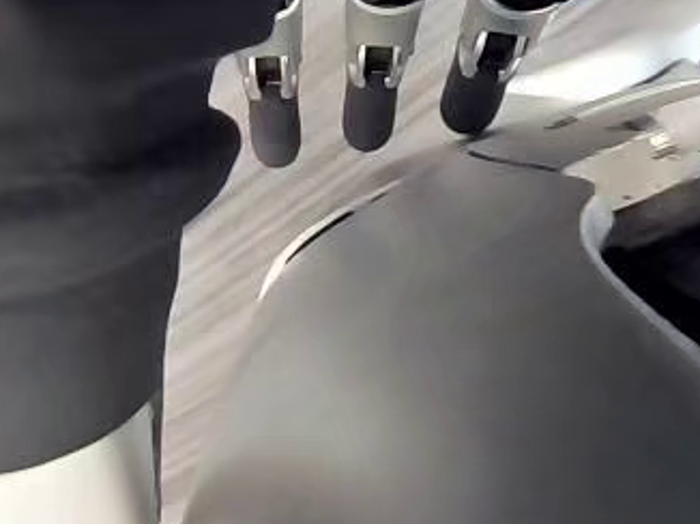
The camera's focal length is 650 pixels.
[INFO] pixel x=582, y=413/pixel x=243, y=484 farther from lens: pixel x=243, y=484
[INFO] pixel x=89, y=63 z-depth: 5.1 cm
[INFO] estimated depth of pixel x=460, y=290: 12.1 cm
[INFO] pixel x=582, y=413 → pixel x=484, y=353 length: 2.4 cm
[INFO] depth to pixel x=484, y=353: 10.6 cm
[INFO] range to pixel x=80, y=460: 7.5 cm
